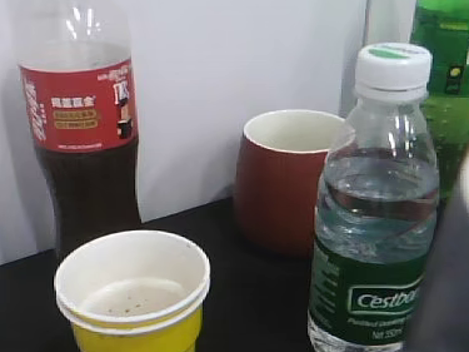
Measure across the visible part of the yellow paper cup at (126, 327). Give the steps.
True size ≈ 6.0 cm
Edge pixels: (78, 347), (207, 294)
Apparent size = √((207 - 78)² + (347 - 294)²) = 139 px
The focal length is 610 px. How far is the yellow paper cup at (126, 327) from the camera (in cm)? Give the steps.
Distance from the camera = focal length · true size / apparent size = 610 · 6.0 / 139 = 26.3 cm
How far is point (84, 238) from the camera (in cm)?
35.6
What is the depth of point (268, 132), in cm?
43.3
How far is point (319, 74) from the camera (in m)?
0.486
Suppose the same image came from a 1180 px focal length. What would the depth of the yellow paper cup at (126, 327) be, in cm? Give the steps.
Distance from the camera = focal length · true size / apparent size = 1180 · 6.0 / 139 = 50.9 cm
